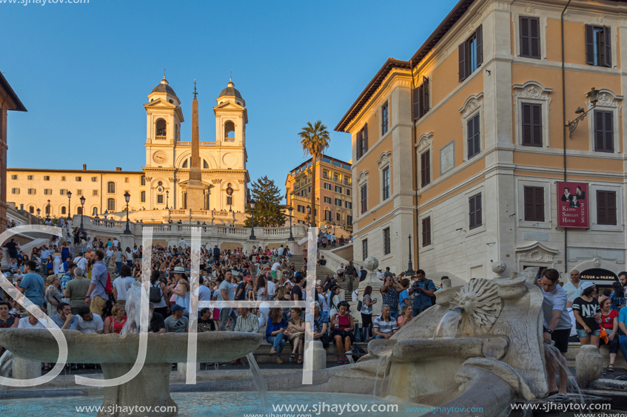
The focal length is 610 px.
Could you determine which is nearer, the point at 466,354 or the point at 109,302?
the point at 466,354

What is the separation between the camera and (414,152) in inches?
1167

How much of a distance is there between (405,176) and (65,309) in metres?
22.0

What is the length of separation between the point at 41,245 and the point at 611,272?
82.9 ft

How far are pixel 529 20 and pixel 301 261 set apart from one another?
18.9 metres

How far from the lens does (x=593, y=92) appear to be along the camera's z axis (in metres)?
21.4

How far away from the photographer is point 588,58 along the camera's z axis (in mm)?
23455

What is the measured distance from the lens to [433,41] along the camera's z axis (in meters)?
27.6

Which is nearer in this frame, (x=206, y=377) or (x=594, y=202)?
(x=206, y=377)

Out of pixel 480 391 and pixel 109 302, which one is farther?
pixel 109 302

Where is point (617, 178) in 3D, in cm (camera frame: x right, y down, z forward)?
(1140, -113, 2299)

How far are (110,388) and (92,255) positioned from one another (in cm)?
951

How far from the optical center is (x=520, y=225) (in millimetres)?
21760

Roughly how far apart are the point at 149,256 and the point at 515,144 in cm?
1534

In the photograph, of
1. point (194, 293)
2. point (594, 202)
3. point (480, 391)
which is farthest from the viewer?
point (594, 202)

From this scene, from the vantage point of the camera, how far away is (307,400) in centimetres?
634

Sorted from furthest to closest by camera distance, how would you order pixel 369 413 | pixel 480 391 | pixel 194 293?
pixel 194 293 → pixel 369 413 → pixel 480 391

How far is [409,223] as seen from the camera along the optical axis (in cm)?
2893

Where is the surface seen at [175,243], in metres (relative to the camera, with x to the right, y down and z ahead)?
(-11.78, 3.01, 52.73)

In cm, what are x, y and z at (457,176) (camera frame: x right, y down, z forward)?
(586, -131, 2491)

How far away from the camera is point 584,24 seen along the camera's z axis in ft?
77.4

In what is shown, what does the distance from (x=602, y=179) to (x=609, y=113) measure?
261 centimetres

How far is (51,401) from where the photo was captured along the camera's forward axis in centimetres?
639
